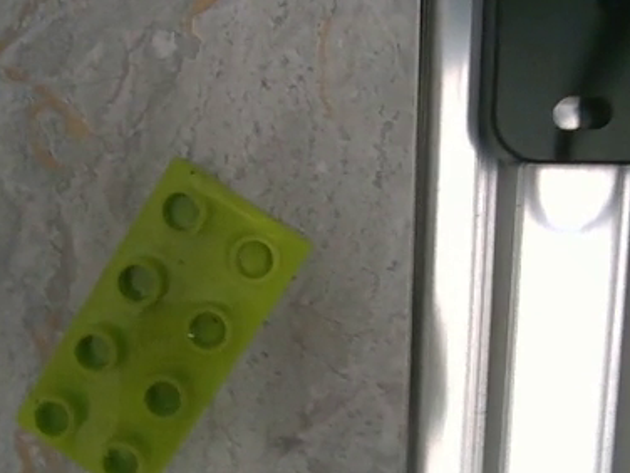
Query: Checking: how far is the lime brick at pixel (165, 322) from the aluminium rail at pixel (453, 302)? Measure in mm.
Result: about 63 millimetres
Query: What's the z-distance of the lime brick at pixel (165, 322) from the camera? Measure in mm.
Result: about 126 millimetres
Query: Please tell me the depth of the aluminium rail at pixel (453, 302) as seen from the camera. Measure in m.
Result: about 0.146 metres
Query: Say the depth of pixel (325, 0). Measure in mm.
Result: about 142 millimetres
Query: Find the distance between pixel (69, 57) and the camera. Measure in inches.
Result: about 5.6 inches
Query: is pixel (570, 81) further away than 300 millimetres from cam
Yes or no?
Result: no
